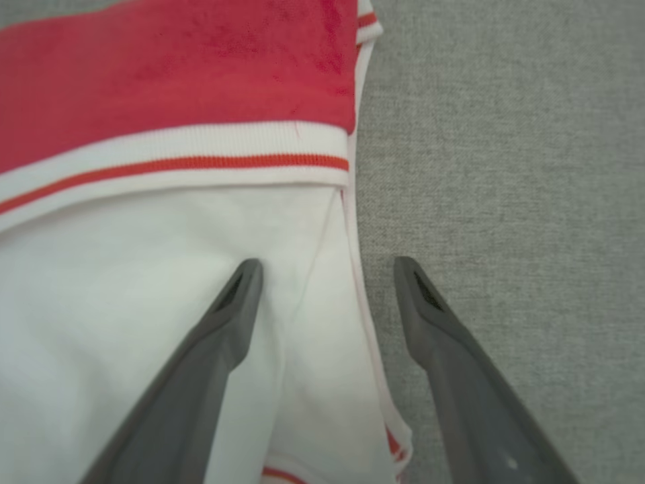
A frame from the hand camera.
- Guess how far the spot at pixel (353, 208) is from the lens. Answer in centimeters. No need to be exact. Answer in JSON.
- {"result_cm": 11}
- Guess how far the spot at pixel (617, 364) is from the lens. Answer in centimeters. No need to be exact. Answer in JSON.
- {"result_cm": 11}
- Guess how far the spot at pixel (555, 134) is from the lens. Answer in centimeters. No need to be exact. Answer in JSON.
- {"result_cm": 12}
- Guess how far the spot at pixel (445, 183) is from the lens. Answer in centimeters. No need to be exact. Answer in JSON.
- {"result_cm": 11}
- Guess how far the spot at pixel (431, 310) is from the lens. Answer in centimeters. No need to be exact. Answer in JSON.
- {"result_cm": 8}
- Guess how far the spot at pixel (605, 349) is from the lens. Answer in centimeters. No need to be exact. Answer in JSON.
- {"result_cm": 11}
